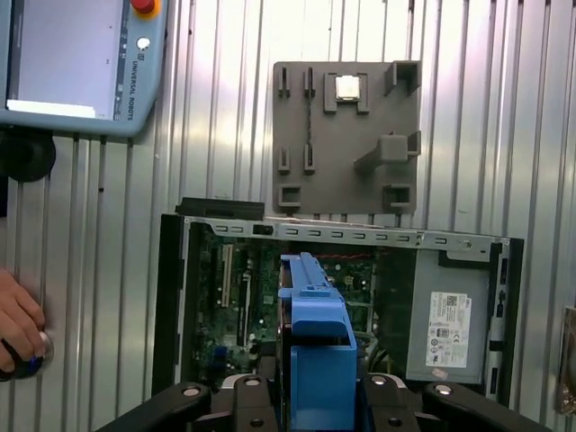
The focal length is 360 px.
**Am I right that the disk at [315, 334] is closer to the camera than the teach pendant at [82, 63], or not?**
Yes.

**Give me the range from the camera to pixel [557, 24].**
Its depth is about 52.3 centimeters.

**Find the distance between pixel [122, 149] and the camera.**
It's 52.3 centimeters away.

